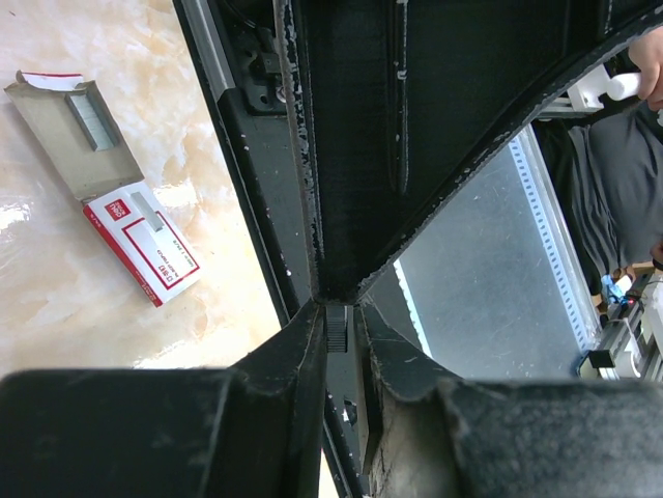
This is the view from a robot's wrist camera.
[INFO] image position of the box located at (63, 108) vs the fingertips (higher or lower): Higher.
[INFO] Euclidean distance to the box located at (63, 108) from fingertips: 209 mm.
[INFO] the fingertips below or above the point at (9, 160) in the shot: Below.
